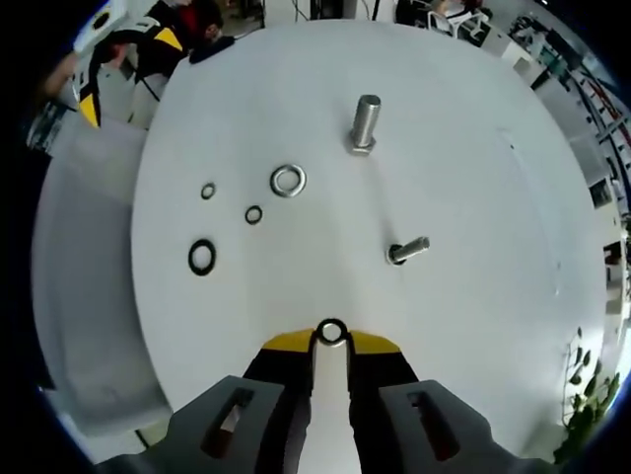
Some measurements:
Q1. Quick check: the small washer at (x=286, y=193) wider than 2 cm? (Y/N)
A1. Y.

